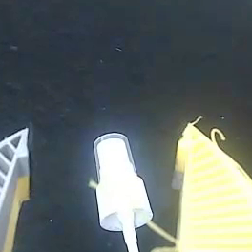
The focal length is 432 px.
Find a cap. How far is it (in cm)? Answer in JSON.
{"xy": [120, 189], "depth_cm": 19.1}
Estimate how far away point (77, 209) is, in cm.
20.5
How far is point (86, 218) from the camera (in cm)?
20.3
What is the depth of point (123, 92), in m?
0.260
